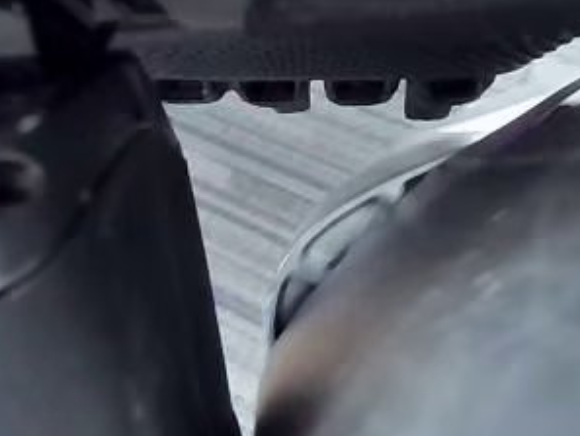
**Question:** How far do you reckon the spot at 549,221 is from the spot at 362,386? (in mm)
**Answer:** Around 45 mm

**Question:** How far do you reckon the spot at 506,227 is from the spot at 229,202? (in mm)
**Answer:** Around 624 mm

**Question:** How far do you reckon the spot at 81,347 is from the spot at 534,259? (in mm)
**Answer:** Around 75 mm

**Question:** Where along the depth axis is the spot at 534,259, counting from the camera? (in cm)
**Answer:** Around 9.5 cm

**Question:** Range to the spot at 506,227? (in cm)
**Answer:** Around 10.4 cm

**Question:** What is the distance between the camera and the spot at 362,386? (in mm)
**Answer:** Around 83 mm

